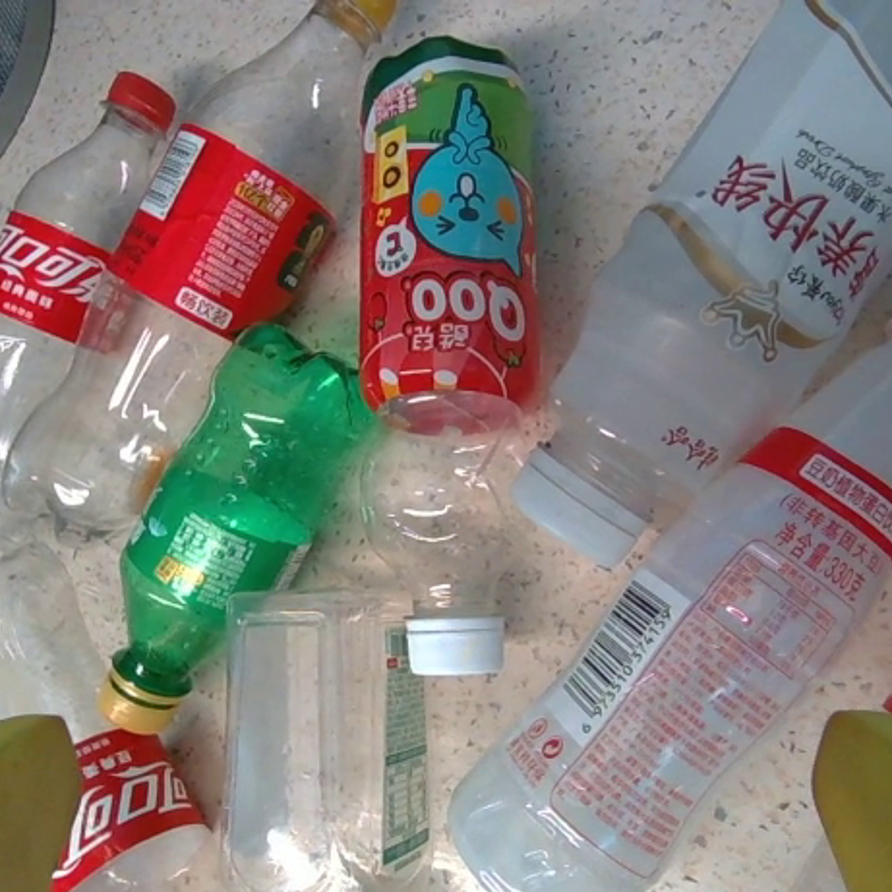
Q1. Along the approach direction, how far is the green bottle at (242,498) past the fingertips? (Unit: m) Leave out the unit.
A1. 0.164

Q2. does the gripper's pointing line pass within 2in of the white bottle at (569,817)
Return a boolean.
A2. False

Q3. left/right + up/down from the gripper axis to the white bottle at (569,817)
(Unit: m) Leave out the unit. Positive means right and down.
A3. [0.032, 0.085]

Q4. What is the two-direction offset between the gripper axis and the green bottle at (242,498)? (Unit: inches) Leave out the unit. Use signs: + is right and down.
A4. [-2.7, 2.1]

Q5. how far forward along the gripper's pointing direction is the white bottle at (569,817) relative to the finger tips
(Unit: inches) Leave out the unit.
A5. 2.4

